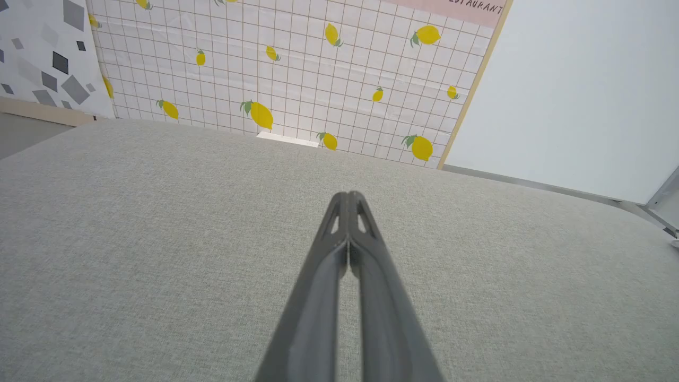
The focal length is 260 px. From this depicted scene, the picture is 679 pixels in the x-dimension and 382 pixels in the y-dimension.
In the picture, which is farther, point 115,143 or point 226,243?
point 115,143

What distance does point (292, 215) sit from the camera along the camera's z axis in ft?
0.950

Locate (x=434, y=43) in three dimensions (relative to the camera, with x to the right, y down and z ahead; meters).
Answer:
(0.293, -0.424, 0.793)

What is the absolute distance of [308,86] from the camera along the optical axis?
890mm

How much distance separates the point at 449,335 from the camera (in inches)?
8.04

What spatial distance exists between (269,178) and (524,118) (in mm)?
1137

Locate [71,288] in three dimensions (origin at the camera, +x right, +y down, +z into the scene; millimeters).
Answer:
(-200, 81, 185)

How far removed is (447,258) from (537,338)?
97mm

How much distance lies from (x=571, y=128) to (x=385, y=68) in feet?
2.831

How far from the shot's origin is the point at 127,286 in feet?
0.639

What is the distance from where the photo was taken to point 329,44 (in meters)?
0.815

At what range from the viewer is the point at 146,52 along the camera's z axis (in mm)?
867

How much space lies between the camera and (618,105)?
99.2 cm

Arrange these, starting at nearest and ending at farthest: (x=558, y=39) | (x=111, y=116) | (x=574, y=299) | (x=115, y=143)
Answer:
1. (x=574, y=299)
2. (x=115, y=143)
3. (x=558, y=39)
4. (x=111, y=116)

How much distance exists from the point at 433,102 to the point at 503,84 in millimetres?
350

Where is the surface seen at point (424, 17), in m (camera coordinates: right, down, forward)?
(0.252, -0.486, 0.759)

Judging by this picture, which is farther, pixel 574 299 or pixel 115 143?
pixel 115 143

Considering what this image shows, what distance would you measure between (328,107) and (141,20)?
664 mm

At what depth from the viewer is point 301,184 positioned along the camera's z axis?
1.126 feet

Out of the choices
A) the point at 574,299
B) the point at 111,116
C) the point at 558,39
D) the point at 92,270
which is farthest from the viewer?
the point at 111,116

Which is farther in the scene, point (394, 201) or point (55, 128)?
point (55, 128)

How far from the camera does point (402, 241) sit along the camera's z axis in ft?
0.926

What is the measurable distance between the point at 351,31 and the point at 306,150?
54.0 centimetres
